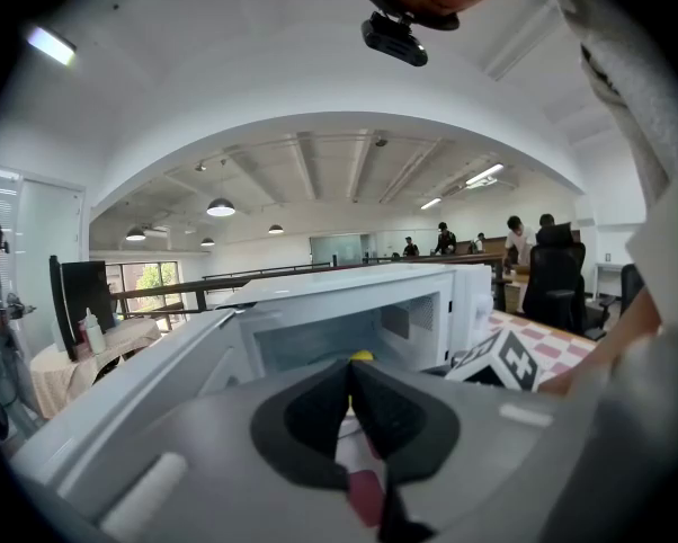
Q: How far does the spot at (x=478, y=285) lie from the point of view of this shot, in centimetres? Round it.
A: 25
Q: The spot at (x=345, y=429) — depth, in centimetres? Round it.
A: 21
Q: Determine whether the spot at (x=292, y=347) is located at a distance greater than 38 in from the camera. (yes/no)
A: no
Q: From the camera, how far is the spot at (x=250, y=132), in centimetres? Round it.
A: 106
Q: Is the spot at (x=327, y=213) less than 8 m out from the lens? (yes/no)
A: yes
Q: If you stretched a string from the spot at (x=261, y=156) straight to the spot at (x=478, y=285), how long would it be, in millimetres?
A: 4164
